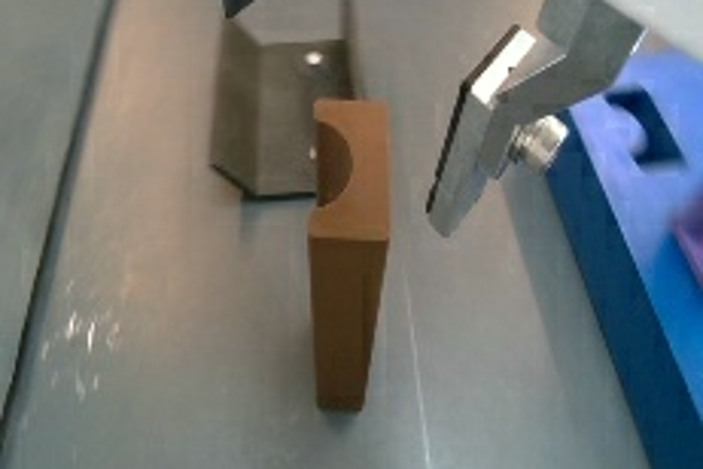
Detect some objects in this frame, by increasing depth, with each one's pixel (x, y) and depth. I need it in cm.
- brown block: [348, 236], 16.1 cm
- purple block: [689, 229], 26.1 cm

